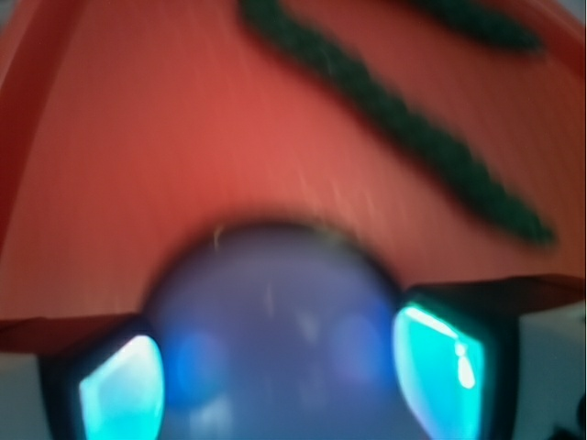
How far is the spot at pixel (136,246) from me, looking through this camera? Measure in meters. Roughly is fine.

0.10 m.

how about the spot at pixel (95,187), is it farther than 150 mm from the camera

No.

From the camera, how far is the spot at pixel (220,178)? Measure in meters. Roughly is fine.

0.10 m.

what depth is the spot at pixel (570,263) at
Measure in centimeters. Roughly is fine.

11 cm.

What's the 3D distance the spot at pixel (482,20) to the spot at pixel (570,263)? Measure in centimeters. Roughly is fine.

10 cm.

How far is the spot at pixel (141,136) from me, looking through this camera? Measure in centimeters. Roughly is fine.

10 cm.

